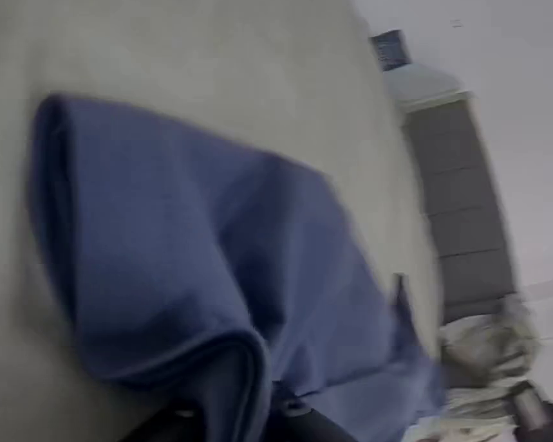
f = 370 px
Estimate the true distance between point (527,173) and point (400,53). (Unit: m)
1.28

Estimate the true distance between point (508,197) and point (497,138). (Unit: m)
0.72

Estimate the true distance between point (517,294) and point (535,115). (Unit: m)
1.04

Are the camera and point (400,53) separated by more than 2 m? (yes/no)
no

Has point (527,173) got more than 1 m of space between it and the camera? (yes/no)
yes

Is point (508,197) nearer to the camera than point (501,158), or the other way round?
point (501,158)

